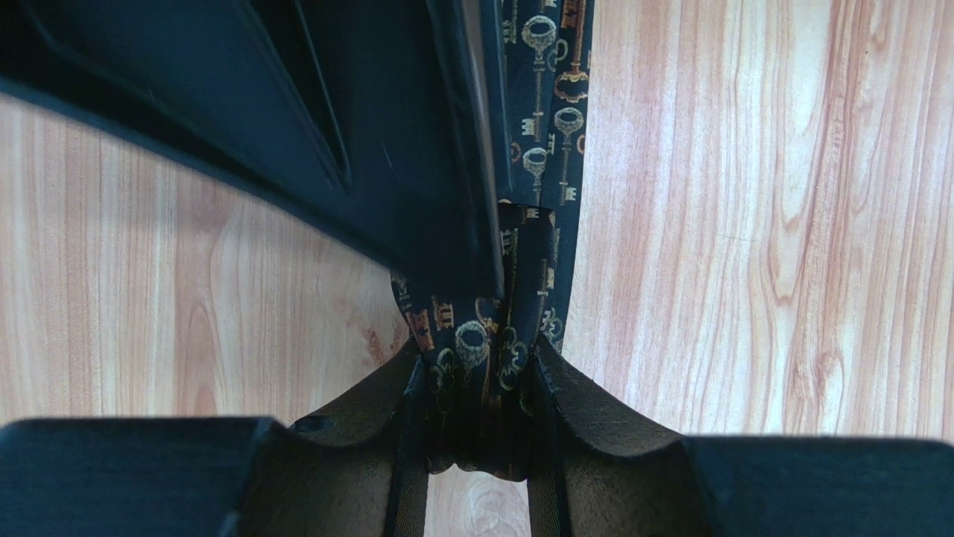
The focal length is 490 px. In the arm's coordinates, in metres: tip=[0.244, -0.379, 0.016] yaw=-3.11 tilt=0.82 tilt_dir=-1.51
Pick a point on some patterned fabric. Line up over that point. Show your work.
Patterned fabric: at (475, 333)
Where the gripper would land: (481, 335)
Gap right in the picture ≈ -0.001 m
Gap up in the picture ≈ 0.007 m
Picture right, in the arm's axes = (cos(yaw), sin(yaw)) = (cos(-3.11), sin(-3.11)) = (-1.000, -0.032)
Picture up, in the arm's axes = (-sin(yaw), cos(yaw)) = (0.032, -1.000)
Move = gap right · picture right + gap up · picture up = -0.001 · (-1.000, -0.032) + 0.007 · (0.032, -1.000) = (0.001, -0.007) m
Target = tip + move = (0.244, -0.379) + (0.001, -0.007) = (0.245, -0.386) m
Length of the move = √(0.001² + (-0.007)²) = 0.007 m
Lined up to begin with (within 0.02 m)? 0.007 < 0.02, so yes
